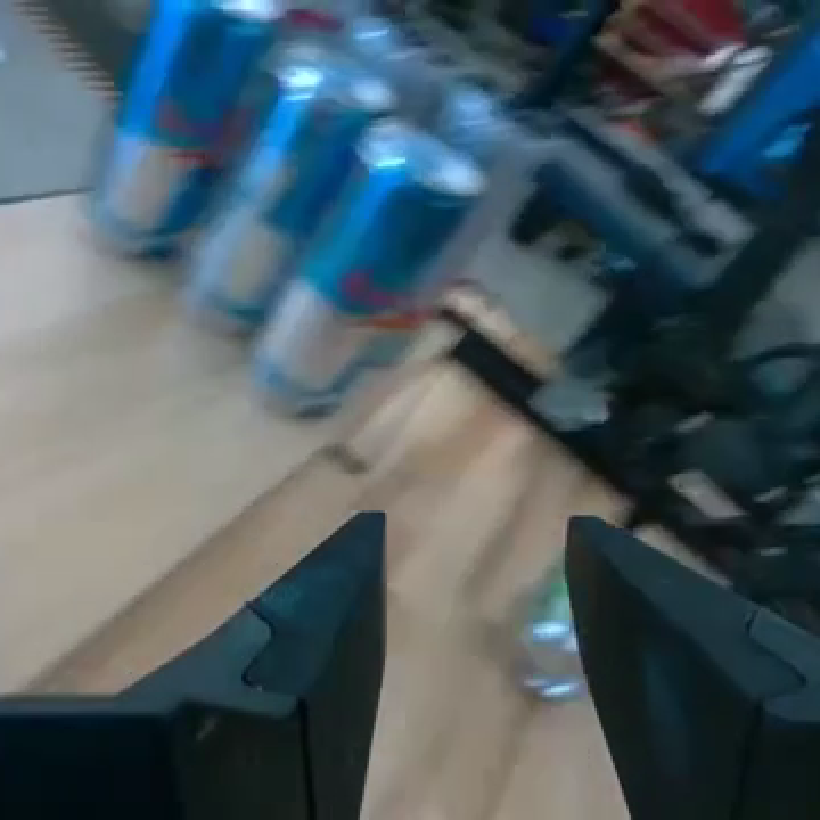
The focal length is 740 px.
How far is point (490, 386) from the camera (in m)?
0.79
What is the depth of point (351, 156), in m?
0.32
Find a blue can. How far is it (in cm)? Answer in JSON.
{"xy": [181, 103], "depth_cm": 32.9}
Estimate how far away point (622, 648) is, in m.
0.09
